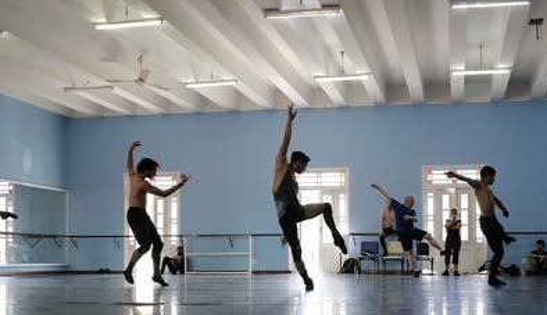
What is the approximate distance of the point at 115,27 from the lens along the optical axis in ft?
44.2

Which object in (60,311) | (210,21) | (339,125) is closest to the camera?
(60,311)

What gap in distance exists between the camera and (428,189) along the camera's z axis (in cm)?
2073

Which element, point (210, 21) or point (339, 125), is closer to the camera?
point (210, 21)

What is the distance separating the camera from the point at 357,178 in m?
21.0

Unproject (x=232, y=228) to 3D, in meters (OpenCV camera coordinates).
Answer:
(-1.16, 2.01, 21.55)

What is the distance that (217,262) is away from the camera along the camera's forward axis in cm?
2123

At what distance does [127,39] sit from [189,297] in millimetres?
9337

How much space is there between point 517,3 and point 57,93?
1238cm

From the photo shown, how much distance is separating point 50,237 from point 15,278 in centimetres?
609

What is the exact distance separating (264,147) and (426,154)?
15.0ft

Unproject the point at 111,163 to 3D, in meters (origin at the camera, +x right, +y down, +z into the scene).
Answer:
(-4.80, 0.17, 22.62)

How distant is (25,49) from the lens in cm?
1553

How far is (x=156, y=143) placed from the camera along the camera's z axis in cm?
2243

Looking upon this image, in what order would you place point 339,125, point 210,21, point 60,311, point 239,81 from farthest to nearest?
point 339,125
point 239,81
point 210,21
point 60,311

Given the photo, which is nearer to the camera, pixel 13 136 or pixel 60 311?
pixel 60 311

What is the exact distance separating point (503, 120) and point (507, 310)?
16.7 meters

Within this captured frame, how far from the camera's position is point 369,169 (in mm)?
21009

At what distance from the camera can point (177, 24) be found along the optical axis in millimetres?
13097

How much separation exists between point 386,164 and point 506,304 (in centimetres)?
1577

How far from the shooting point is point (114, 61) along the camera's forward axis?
16298 mm

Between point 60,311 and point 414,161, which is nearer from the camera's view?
point 60,311

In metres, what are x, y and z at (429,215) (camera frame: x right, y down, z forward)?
(4.22, 1.58, 20.55)
